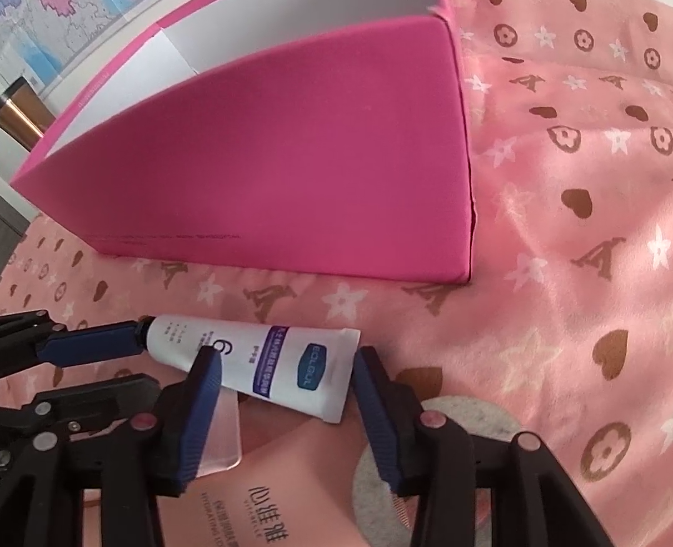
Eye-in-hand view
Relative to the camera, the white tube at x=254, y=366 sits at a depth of 0.124 meters.
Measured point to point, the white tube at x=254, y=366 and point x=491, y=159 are 0.150 meters apart.
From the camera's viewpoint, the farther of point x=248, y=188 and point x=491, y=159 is point x=491, y=159.
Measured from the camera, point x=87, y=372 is 0.176 meters away.
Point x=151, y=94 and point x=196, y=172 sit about 0.267 meters from each other.
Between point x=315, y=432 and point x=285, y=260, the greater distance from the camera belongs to point x=285, y=260.
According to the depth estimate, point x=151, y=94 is 0.280 meters from the camera.
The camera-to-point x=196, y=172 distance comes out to 0.108 meters.
